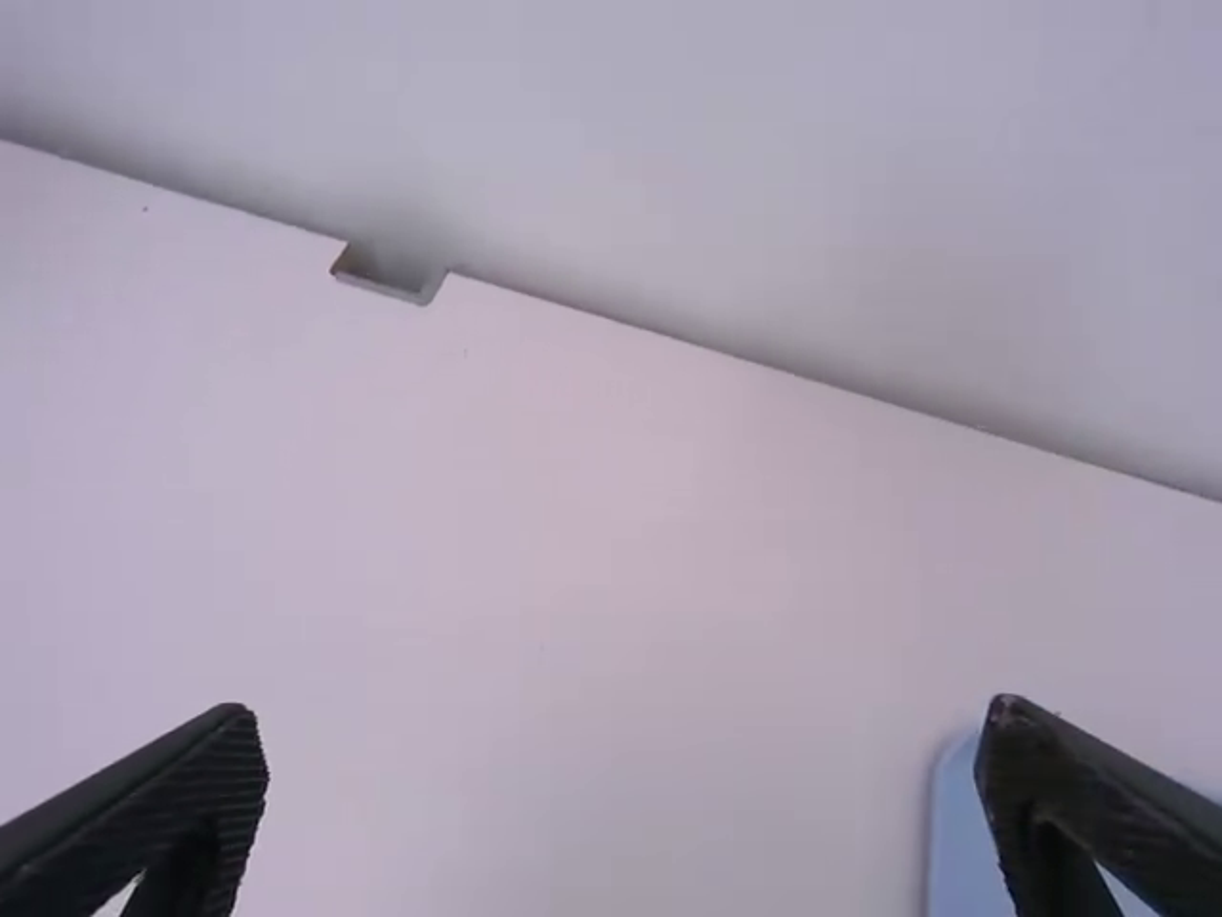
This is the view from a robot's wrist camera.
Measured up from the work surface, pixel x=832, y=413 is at 0.000m.
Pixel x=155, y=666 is 0.000m above the work surface.
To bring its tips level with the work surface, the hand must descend 0.245m.
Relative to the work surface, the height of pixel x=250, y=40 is 0.102m.
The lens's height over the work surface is 0.343m.
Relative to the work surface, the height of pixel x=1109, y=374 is 0.051m.
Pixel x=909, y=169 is 0.133m above the work surface.
